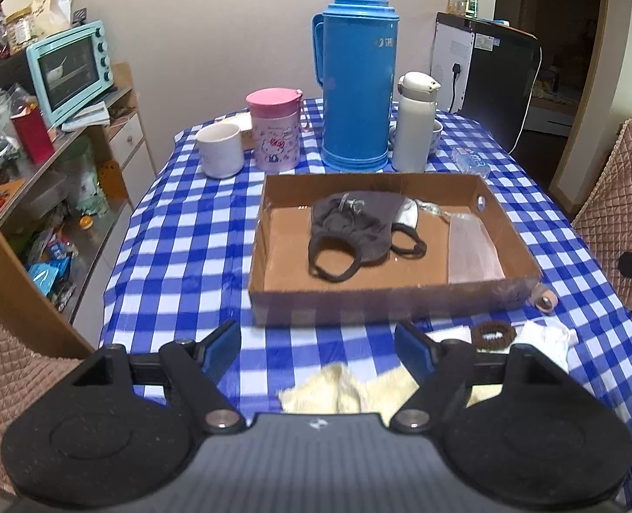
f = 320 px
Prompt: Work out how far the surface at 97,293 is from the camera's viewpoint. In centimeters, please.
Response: approximately 84 cm

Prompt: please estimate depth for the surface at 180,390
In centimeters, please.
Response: approximately 7 cm

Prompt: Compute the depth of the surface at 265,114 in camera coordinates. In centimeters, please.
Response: approximately 50 cm

